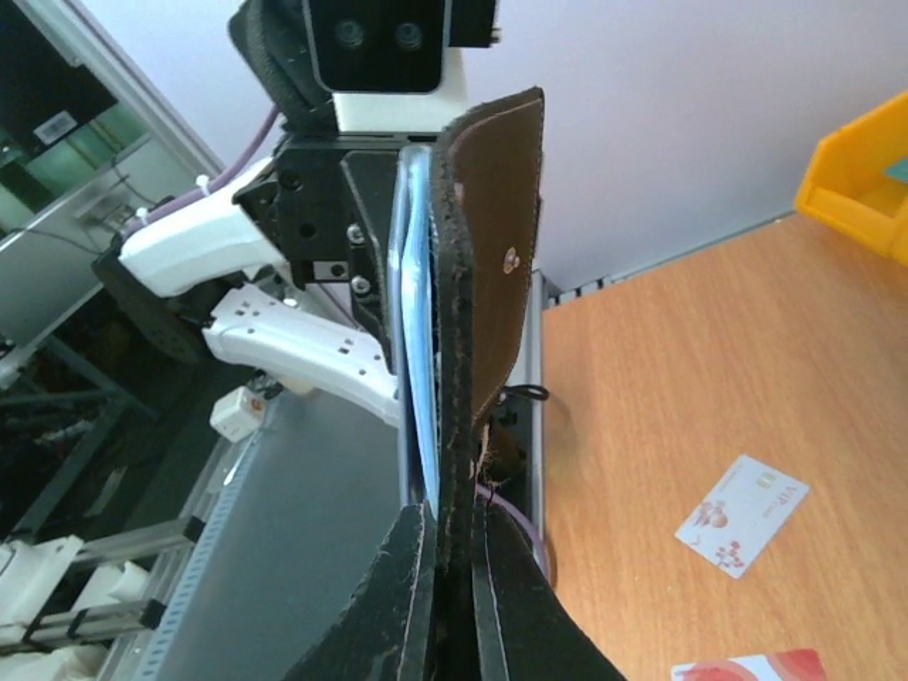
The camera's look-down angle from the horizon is 32°.
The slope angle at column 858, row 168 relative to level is 86°.
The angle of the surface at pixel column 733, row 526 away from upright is 88°.
